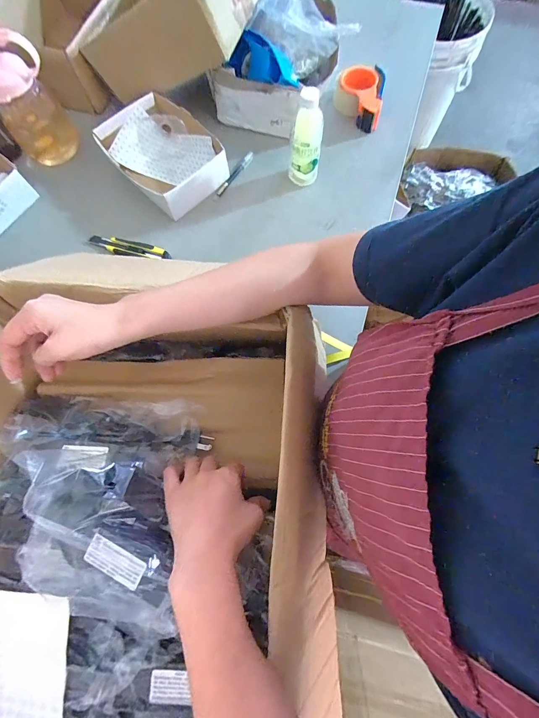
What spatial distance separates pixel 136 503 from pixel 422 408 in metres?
0.301

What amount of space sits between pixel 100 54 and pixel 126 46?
65mm

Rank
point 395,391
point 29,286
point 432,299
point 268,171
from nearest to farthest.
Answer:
1. point 395,391
2. point 432,299
3. point 29,286
4. point 268,171

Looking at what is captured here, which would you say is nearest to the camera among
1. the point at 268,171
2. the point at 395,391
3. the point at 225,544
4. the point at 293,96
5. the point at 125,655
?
the point at 395,391

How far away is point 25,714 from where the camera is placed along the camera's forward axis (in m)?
0.328

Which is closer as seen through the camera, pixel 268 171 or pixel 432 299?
pixel 432 299

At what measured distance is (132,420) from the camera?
429 millimetres

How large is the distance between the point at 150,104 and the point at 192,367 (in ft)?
2.025

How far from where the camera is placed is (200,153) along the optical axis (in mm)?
694

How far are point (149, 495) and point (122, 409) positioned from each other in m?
0.133

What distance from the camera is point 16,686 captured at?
0.333 m

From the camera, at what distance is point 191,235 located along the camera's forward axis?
687 millimetres

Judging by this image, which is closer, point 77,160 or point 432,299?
point 432,299

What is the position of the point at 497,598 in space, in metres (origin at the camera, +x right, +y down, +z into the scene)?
(0.115, 0.121, 0.165)

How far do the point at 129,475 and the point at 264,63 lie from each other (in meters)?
0.791

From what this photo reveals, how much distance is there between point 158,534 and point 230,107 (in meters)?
0.809

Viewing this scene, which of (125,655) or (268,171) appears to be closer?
(125,655)

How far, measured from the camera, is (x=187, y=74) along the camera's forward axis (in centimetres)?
67.7

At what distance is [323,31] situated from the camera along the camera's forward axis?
661 mm

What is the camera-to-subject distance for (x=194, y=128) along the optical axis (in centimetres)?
68.2

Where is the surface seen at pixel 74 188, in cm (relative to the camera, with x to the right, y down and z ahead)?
(-42.5, -37.3, 71.0)

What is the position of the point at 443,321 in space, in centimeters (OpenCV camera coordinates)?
(12.4, -2.7, 23.2)

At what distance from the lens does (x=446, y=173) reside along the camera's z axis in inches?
43.51
